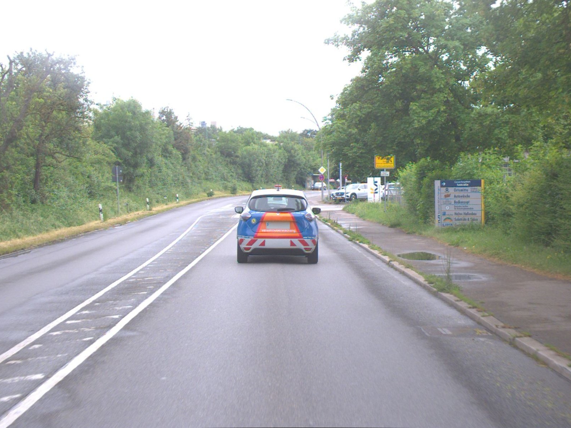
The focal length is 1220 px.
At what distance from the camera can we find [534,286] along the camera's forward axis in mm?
17759

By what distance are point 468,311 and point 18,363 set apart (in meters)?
6.80

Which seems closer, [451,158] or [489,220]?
[489,220]

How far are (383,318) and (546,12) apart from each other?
48.0 feet

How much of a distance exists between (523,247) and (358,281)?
685cm

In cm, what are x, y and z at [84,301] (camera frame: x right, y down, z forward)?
(-274, 118, 1666)

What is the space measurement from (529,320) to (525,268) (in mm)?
8783

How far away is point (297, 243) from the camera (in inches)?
961

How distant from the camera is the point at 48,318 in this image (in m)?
14.4

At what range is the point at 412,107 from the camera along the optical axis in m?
44.8

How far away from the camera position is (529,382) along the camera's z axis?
32.2 ft

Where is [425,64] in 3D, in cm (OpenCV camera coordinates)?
(479, -510, 4176)

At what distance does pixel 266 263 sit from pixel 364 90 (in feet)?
61.3

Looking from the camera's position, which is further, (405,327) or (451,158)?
(451,158)

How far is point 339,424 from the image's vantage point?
7973 millimetres

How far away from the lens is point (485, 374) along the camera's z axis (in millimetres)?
10160

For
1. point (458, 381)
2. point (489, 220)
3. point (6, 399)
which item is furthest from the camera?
point (489, 220)

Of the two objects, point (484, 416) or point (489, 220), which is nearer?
point (484, 416)

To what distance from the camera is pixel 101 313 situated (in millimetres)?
14868

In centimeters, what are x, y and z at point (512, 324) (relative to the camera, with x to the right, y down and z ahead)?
(249, 121, 1338)

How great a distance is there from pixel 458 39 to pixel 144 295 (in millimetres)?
26130

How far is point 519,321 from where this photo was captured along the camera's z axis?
45.0 ft

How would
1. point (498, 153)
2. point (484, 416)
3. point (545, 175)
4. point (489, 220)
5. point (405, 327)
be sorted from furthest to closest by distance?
point (498, 153) > point (489, 220) > point (545, 175) > point (405, 327) > point (484, 416)
